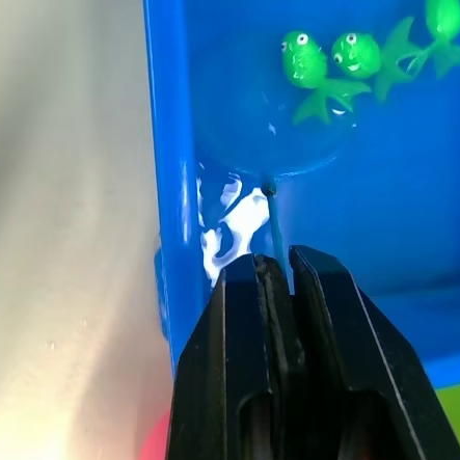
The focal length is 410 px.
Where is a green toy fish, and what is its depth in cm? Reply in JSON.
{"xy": [357, 54], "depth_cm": 17.5}
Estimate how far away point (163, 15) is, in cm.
10.8
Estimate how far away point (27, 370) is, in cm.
19.1
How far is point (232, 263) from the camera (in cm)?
8.3
